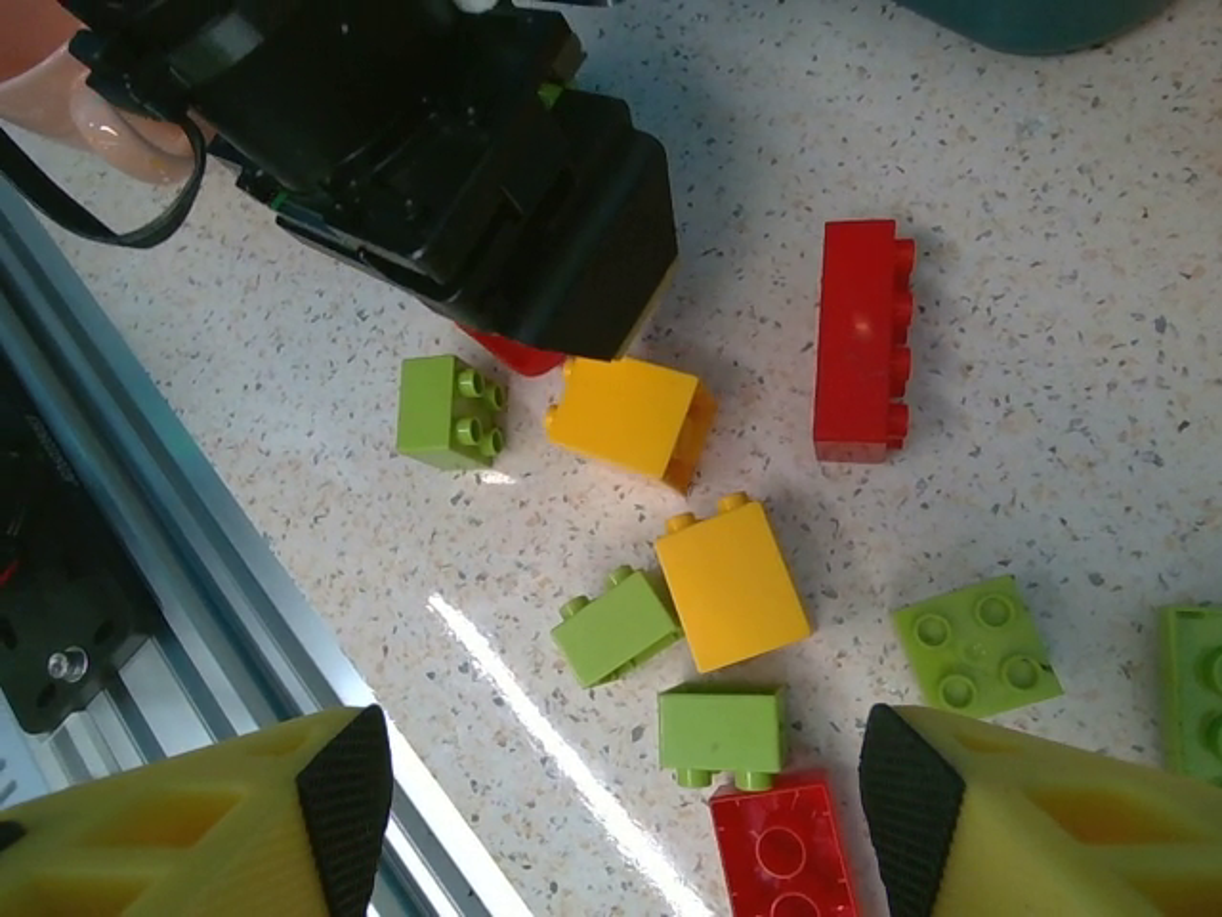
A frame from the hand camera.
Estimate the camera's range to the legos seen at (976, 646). About 19.0 centimetres from the camera.
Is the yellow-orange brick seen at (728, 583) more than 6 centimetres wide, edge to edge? no
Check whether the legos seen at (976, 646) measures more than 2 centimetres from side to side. yes
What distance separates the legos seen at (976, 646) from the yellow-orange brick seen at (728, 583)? Just about 6.5 centimetres.
